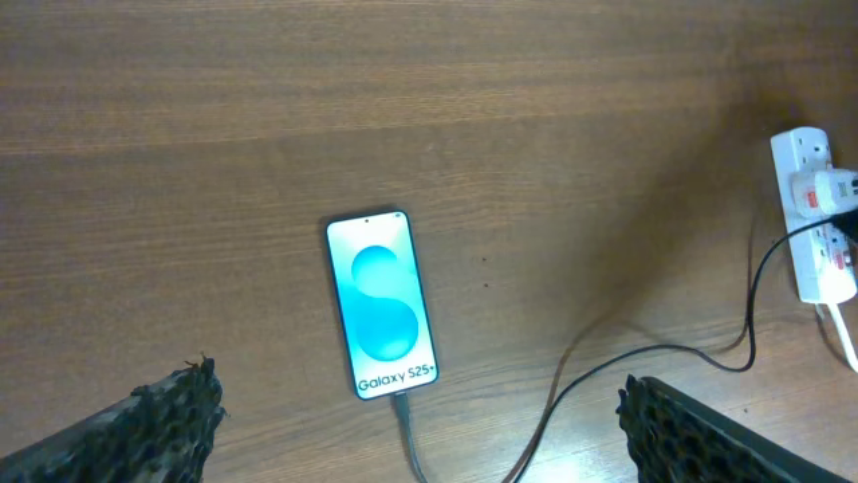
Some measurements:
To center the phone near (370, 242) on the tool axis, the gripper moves 5.2 cm left and 9.7 cm down.
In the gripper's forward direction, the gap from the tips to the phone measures 27.5 cm.
